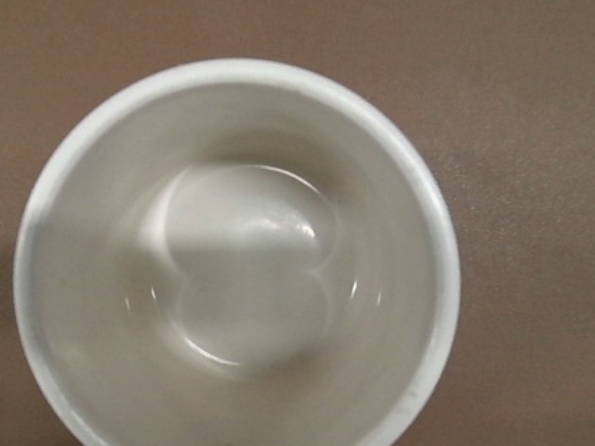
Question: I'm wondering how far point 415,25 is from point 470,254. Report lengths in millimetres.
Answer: 83

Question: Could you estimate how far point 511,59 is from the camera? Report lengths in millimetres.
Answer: 205

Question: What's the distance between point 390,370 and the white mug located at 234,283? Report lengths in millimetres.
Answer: 70

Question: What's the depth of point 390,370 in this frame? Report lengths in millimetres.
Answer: 131

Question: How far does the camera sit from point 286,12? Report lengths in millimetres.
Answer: 206

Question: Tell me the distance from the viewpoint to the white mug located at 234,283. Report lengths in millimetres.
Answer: 184

